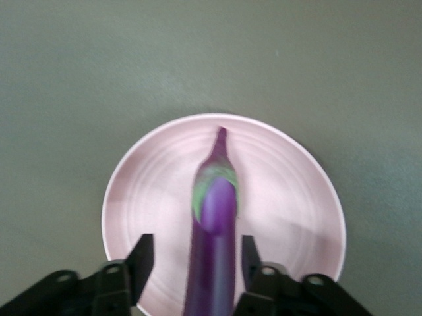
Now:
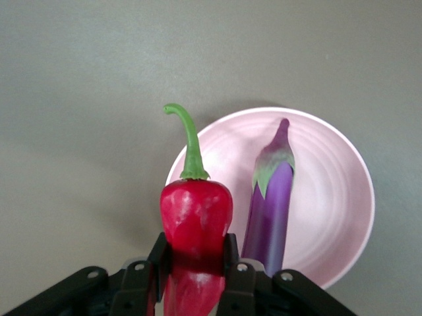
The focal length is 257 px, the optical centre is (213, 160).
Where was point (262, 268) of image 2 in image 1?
on the gripper
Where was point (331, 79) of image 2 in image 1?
[279, 77]
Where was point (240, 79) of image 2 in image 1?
[176, 87]
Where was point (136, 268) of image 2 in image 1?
on the gripper
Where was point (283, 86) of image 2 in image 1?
[225, 90]
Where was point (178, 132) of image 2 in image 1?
[117, 151]
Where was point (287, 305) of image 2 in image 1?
on the gripper
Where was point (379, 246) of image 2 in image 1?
[367, 274]
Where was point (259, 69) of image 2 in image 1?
[196, 74]
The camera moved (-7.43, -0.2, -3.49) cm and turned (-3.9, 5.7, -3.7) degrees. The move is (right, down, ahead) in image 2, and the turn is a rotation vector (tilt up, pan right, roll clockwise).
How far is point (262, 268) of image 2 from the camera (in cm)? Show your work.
Match in image 1: it moves with the camera, so can't triangulate
Depth ≈ 12.1 cm
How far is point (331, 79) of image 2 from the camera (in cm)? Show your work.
Match in image 1: (279, 77)
Lens distortion: small
Corrected for the turn = (279, 77) rotated by (3.9, -5.7, 3.7) degrees = (259, 63)
Disparity in x = 259 - 331 = -72 px
Pixels from centre = 259 - 213 = 46 px
Depth = (focal length * move right - pixels from centre * move ahead) / disparity = (257 * (-7.43) - 46 * (-3.49)) / (-72) = (-1909.51 - (-160.54)) / (-72) = -1748.97 / (-72) = 24.3 cm
